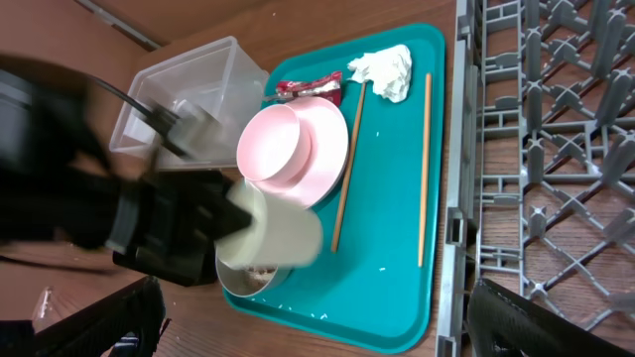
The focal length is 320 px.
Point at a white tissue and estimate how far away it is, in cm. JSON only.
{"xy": [384, 65], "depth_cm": 41.4}
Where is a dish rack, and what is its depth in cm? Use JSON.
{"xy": [541, 193], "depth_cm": 30.5}
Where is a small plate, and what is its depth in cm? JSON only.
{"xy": [310, 186], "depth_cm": 44.8}
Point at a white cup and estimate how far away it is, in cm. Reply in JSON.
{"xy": [279, 242], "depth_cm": 29.8}
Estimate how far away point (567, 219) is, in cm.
28.9
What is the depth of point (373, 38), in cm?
47.0
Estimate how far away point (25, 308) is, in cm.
80.5
